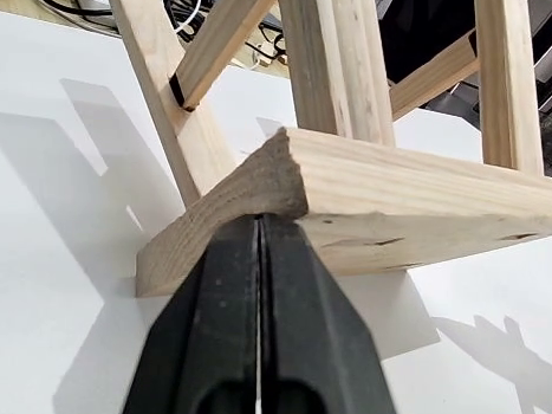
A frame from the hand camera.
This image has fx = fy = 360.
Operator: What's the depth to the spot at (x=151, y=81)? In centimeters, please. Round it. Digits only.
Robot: 23
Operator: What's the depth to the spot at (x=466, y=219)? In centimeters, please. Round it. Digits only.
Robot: 12
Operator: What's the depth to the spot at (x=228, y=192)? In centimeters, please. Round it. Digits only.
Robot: 11
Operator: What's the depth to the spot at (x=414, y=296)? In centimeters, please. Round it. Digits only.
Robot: 31
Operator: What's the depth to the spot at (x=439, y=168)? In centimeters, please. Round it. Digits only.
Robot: 12
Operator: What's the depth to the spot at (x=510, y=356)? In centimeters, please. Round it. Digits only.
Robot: 31
